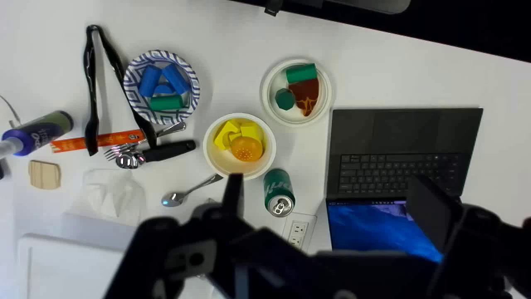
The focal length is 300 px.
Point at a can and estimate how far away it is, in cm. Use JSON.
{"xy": [278, 192], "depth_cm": 61.6}
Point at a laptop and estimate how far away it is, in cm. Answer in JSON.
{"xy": [385, 174], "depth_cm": 73.6}
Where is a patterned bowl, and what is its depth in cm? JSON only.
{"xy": [134, 84], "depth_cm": 60.7}
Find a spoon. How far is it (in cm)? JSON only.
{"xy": [174, 199], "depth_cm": 72.7}
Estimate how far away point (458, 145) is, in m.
0.72
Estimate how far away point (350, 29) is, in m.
0.62
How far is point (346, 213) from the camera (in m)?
0.74
